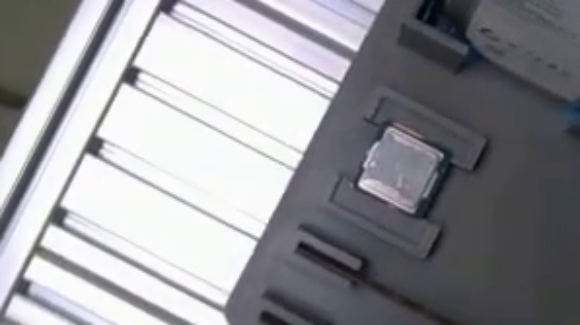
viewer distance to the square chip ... 361 mm
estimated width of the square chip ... 36 mm
